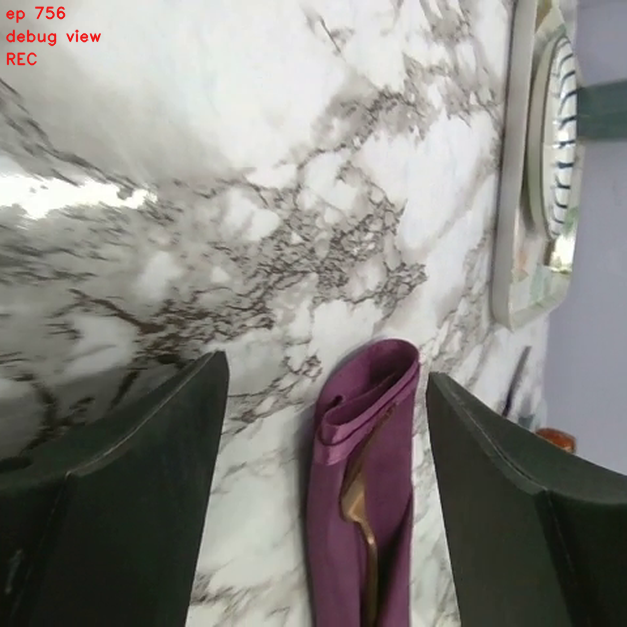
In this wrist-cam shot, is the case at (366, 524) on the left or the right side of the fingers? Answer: right
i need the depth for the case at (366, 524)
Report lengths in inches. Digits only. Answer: 9.6
